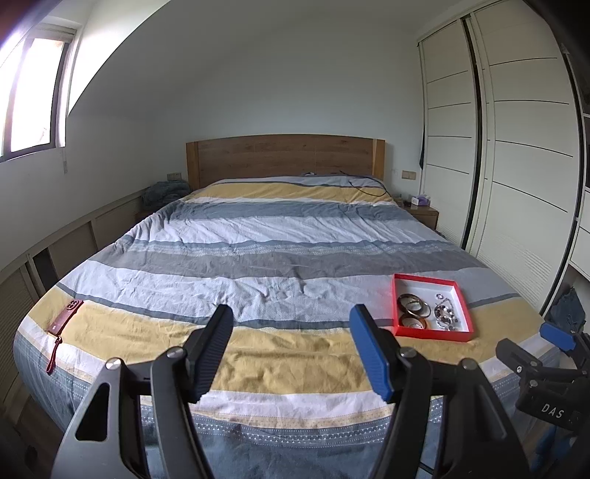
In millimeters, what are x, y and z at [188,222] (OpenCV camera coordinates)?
(-574, -144, 1158)

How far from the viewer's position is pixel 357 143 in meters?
1.865

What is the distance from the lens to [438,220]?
1.818m

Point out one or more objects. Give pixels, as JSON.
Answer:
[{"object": "strap", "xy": [53, 357]}]

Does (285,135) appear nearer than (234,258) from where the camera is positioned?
No

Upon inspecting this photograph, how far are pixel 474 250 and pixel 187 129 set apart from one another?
2.737 m

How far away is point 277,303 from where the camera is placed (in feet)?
1.816

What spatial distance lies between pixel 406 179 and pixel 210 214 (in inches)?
75.33

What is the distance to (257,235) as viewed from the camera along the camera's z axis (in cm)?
95.4

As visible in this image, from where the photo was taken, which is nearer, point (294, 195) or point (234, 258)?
point (234, 258)

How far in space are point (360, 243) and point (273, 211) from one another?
594 millimetres

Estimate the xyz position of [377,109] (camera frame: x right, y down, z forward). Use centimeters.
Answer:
(81.9, -134.0, 177.3)

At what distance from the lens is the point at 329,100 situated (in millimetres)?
1755

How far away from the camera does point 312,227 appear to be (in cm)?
105.4

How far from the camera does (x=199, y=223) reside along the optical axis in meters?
1.120

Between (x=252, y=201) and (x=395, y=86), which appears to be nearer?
(x=252, y=201)

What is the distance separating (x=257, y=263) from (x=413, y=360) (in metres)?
0.683

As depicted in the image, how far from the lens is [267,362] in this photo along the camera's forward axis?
1.261 feet
